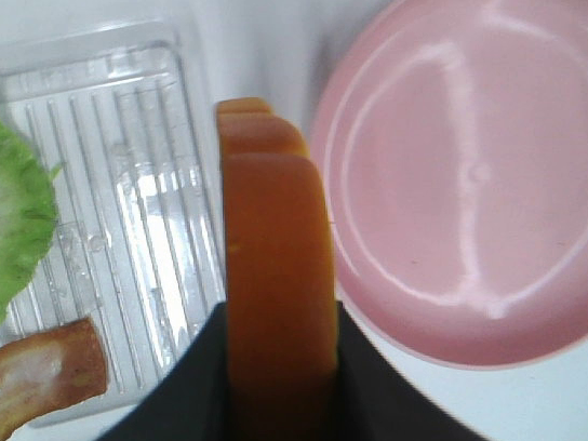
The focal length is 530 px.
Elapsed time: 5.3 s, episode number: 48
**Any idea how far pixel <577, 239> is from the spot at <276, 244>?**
0.286 metres

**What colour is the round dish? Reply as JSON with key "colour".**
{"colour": "pink"}

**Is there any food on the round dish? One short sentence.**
No, the round dish looks empty.

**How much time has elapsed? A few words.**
5.3 s

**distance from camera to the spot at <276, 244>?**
0.083 metres

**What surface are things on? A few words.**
A pale, whitish surface

